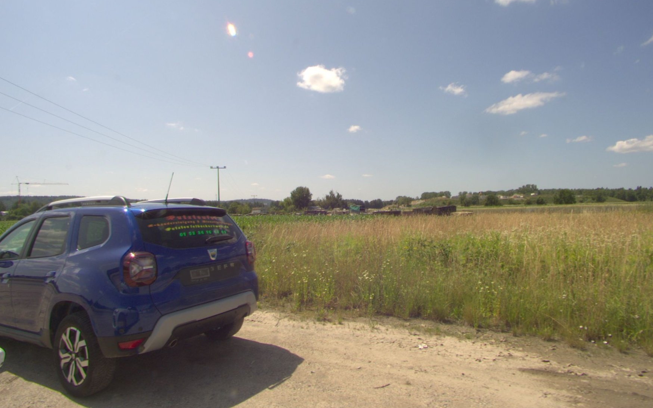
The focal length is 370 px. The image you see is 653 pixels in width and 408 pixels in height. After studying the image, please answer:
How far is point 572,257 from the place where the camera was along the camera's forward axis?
5890 mm

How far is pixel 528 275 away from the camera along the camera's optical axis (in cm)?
537

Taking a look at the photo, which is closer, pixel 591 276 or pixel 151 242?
pixel 151 242

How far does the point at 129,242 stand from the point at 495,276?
5312mm

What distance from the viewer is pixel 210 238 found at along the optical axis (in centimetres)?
349

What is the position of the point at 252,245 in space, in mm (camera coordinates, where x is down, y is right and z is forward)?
(435, -821, 4055)

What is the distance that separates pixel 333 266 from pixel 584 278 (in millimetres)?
3740

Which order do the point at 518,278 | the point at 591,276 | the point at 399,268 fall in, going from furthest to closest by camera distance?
the point at 399,268 > the point at 518,278 > the point at 591,276

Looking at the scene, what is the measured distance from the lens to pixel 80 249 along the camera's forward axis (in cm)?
341

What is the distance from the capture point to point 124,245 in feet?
10.1

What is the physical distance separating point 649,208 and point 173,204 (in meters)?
28.7

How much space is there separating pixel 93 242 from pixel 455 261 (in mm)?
5195

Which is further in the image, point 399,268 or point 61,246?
point 399,268

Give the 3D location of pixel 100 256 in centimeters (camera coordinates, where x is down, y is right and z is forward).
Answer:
(42, -190, 309)

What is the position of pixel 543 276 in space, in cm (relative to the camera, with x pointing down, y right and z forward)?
(100, 312, 523)

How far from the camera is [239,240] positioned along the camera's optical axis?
12.8 feet

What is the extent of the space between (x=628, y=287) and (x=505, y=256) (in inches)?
69.6

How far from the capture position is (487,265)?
5.93 meters

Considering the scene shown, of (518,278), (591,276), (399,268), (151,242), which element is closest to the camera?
(151,242)

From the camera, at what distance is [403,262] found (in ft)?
23.5

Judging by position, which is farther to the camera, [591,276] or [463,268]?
[463,268]

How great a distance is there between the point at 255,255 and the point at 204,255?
3.01 feet

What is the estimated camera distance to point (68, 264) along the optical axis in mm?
3204
